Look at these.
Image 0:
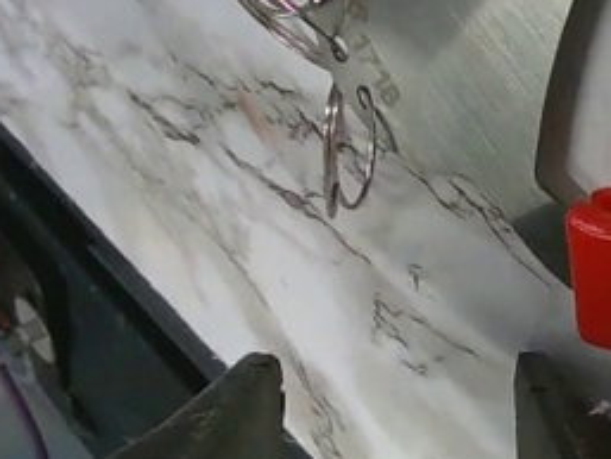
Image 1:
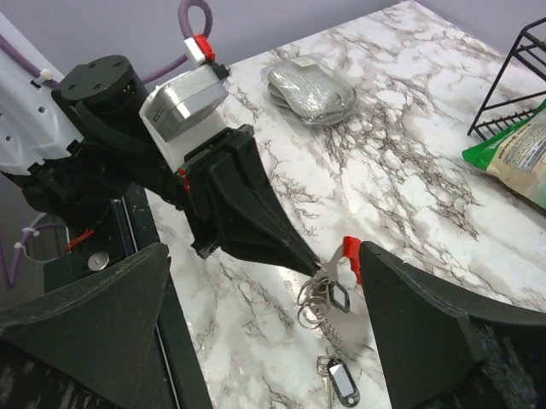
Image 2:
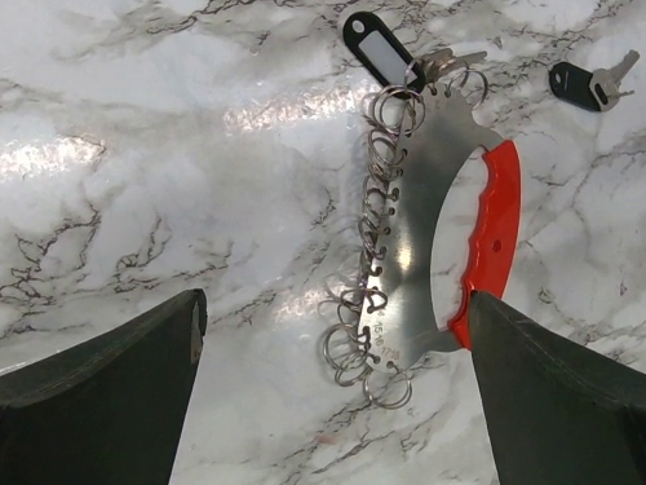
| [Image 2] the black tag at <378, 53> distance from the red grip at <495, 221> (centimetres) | 11.0 |
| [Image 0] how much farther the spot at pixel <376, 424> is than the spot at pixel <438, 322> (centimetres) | 3.5 |
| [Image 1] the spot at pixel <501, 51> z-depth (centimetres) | 64.3 |
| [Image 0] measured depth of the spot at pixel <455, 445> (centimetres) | 17.7 |
